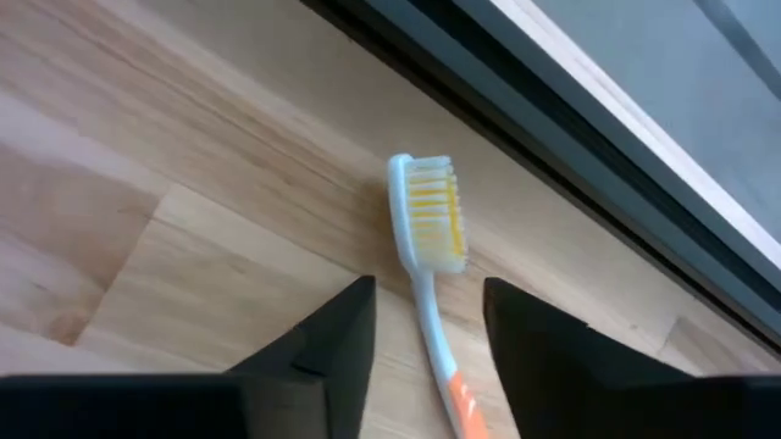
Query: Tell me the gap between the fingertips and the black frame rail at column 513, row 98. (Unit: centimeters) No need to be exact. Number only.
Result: 6
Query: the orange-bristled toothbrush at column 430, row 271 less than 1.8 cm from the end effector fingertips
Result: yes
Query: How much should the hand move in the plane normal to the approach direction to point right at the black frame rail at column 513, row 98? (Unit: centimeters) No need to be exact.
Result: 2 to the right / 5 up
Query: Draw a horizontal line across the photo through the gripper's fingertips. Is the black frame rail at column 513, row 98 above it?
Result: yes
